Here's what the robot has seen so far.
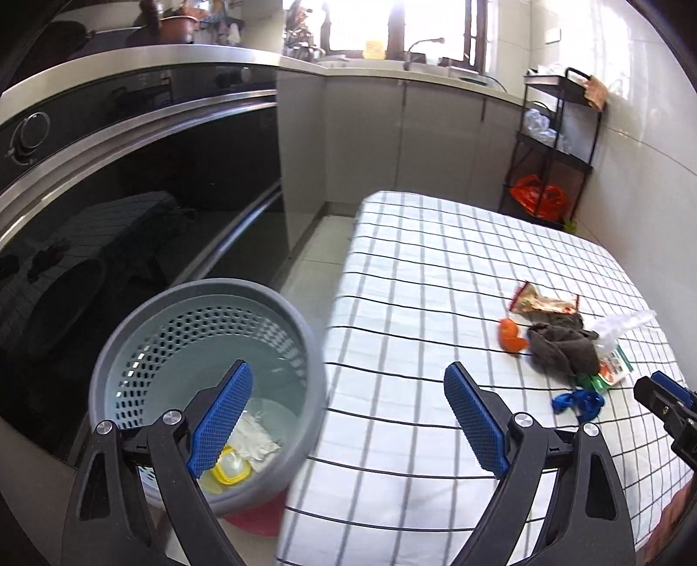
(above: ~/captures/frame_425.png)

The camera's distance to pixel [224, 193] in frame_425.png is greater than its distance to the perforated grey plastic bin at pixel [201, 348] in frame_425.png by 17.1 centimetres.
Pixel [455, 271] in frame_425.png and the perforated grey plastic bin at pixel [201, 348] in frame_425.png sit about 38.6 centimetres from each other.
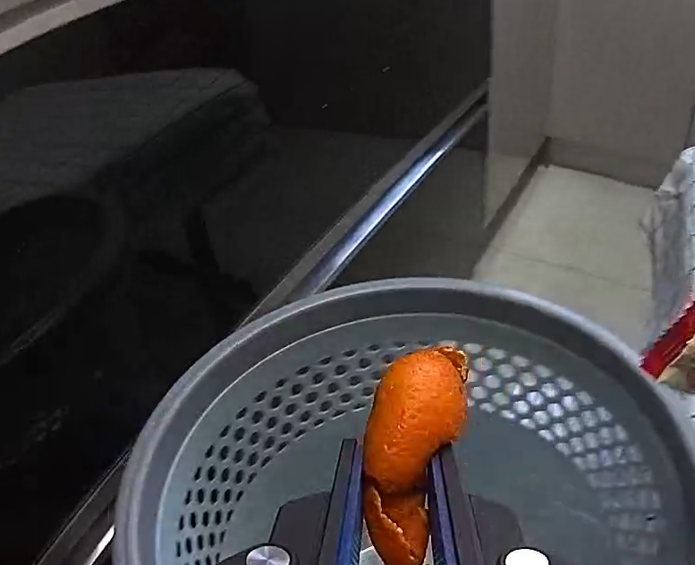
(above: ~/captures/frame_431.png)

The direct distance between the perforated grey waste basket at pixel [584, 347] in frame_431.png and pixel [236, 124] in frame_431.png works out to 25.5 centimetres.
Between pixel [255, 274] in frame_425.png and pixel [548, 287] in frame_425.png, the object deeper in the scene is pixel [255, 274] in frame_425.png.
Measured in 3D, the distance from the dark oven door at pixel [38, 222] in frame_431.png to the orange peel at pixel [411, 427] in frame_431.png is 22.1 centimetres.
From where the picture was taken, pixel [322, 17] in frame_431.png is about 39.1 centimetres away.
